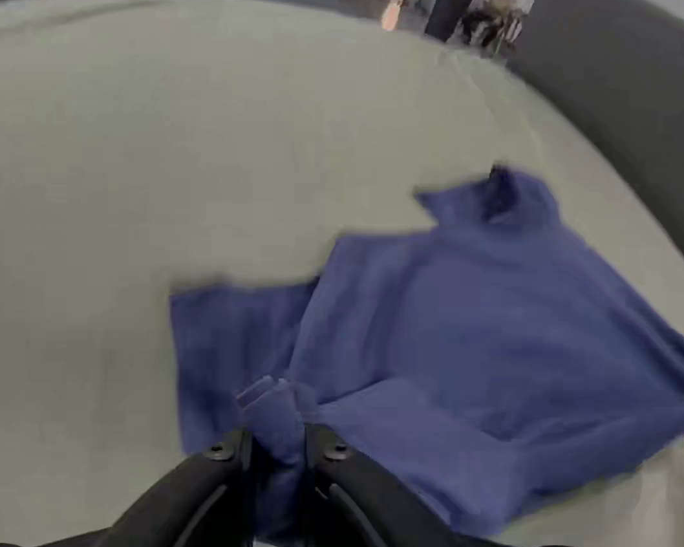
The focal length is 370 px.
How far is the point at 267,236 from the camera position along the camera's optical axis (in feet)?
0.945

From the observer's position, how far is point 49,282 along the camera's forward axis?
0.198 m

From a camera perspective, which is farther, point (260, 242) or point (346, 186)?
point (346, 186)

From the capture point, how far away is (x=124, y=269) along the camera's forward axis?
226 mm

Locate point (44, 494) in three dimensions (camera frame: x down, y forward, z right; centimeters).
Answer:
(12.0, 12.5, -14.8)

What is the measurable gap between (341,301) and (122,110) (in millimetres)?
333

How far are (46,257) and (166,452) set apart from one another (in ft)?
0.552

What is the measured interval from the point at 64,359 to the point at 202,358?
87 millimetres

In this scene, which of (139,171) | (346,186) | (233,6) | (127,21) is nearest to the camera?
(139,171)

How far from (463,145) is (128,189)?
0.470 metres

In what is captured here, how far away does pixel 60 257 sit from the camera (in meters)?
0.212

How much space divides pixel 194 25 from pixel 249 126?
43.8cm

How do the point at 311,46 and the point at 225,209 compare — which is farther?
the point at 311,46

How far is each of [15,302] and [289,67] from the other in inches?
20.93

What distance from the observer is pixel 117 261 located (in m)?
0.228

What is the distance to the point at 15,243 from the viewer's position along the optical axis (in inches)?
7.99

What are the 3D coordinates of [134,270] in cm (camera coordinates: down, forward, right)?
(-0.2, 22.9, -14.4)

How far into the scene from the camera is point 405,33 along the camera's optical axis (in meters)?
1.048

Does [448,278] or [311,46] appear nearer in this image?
[448,278]

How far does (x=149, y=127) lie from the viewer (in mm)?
335

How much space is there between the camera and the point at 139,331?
0.204 m

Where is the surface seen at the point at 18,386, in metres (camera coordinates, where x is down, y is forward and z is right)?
(0.070, 0.151, -0.186)

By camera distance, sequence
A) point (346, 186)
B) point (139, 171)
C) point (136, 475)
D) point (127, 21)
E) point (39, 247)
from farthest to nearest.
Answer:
point (127, 21)
point (346, 186)
point (139, 171)
point (39, 247)
point (136, 475)
